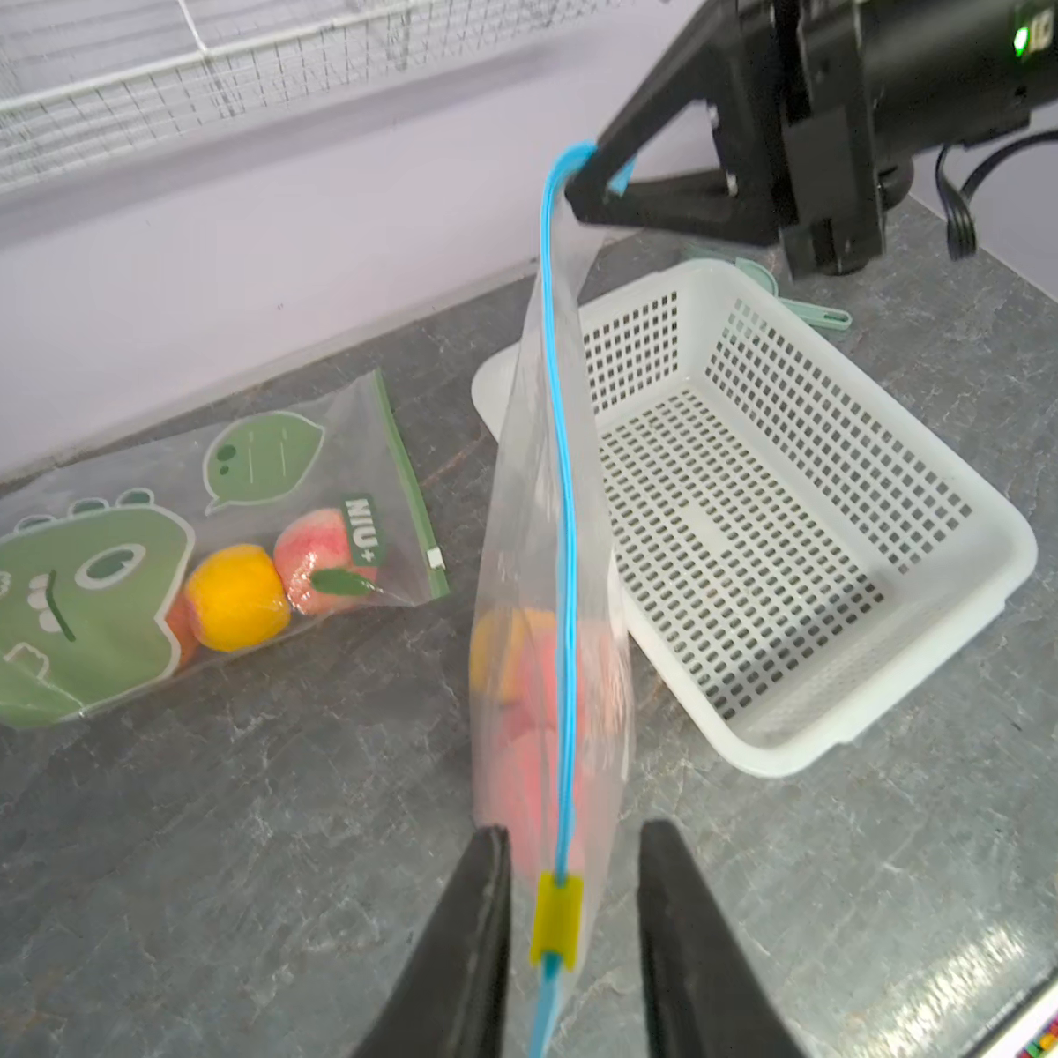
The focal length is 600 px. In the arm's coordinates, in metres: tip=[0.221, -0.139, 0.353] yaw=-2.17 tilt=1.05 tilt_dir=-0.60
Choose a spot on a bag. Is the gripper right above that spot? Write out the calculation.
Bag: pixel (182, 548)
Going straight down, the gripper lands at: (564, 857)
Offset right in the picture ≈ -0.281 m
Offset up in the picture ≈ 0.213 m
Picture right, in the arm's axes = (cos(yaw), sin(yaw)) = (cos(-2.17), sin(-2.17)) = (-0.564, -0.826)
Picture up, in the arm's axes = (-sin(yaw), cos(yaw)) = (0.826, -0.564)
Move = offset right * picture right + offset up * picture up = -0.281 * (-0.564, -0.826) + 0.213 * (0.826, -0.564) = (0.334, 0.112) m
Goal = tip + move = (0.221, -0.139) + (0.334, 0.112) = (0.555, -0.027) m
Distance to move = sqrt(0.334^2 + 0.112^2) = 0.352 m
Lined up (within 0.02 m)? 0.352 >= 0.02, so no
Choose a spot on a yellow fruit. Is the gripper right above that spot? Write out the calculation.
Yellow fruit: pixel (234, 592)
Going straight down, the gripper lands at: (564, 857)
Offset right in the picture ≈ -0.236 m
Offset up in the picture ≈ 0.182 m
Picture right, in the arm's axes = (cos(yaw), sin(yaw)) = (cos(-2.17), sin(-2.17)) = (-0.564, -0.826)
Picture up, in the arm's axes = (-sin(yaw), cos(yaw)) = (0.826, -0.564)
Move = offset right * picture right + offset up * picture up = -0.236 * (-0.564, -0.826) + 0.182 * (0.826, -0.564) = (0.283, 0.092) m
Goal = tip + move = (0.221, -0.139) + (0.283, 0.092) = (0.504, -0.047) m
Distance to move = sqrt(0.283^2 + 0.092^2) = 0.298 m
Lined up (within 0.02 m)? 0.298 >= 0.02, so no
